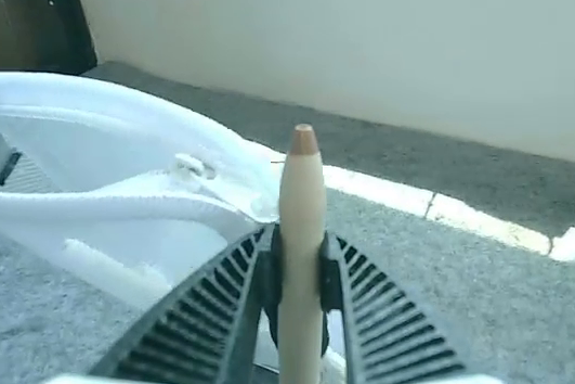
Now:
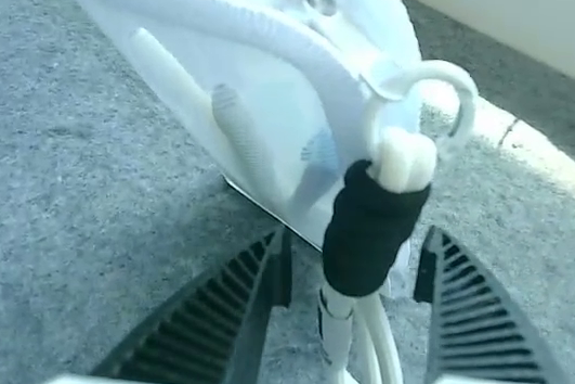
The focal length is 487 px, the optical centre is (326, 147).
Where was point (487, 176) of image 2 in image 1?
[419, 253]
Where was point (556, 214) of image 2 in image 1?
[485, 270]
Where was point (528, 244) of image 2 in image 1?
[467, 306]
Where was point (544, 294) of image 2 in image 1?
[490, 349]
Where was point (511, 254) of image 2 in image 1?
[454, 319]
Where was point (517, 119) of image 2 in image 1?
[434, 194]
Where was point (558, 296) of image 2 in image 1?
[503, 347]
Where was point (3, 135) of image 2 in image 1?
out of view
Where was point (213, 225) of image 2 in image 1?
hidden
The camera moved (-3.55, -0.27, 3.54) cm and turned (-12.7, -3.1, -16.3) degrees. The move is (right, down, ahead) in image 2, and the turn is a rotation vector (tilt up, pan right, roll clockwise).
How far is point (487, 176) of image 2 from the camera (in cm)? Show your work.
In image 1: (419, 253)
Lens distortion: small
With the camera's turn undone = (419, 253) rotated by (12.7, 3.1, 16.3) degrees = (425, 170)
Parallax in x = 425 - 487 = -62 px
Pixels from centre = 425 - 326 = 99 px
Depth = (focal length * move right - pixels from centre * move ahead) / parallax = (487 * (-3.55) - 99 * 3.54) / (-62) = (-1728.85 - 350.46) / (-62) = -2079.31 / (-62) = 33.5 cm
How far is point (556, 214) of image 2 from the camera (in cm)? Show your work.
In image 1: (485, 270)
Lens distortion: small
With the camera's turn undone = (485, 270) rotated by (12.7, 3.1, 16.3) degrees = (482, 204)
Parallax in x = 482 - 556 = -74 px
Pixels from centre = 482 - 326 = 156 px
Depth = (focal length * move right - pixels from centre * move ahead) / parallax = (487 * (-3.55) - 156 * 3.54) / (-74) = (-1728.85 - 552.24) / (-74) = -2281.09 / (-74) = 30.8 cm
